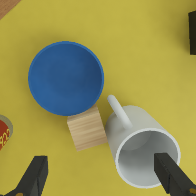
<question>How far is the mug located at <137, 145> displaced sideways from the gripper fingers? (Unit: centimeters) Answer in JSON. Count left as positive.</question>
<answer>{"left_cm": -6.4}</answer>
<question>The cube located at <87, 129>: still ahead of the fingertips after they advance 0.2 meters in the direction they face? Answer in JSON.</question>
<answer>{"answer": false}</answer>
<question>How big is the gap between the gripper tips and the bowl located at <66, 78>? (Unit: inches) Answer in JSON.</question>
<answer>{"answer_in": 5.1}</answer>
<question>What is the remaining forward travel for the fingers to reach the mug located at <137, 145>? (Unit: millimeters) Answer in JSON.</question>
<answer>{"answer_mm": 112}</answer>
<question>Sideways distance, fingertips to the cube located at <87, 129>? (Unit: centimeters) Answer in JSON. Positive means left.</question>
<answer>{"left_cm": 1.3}</answer>
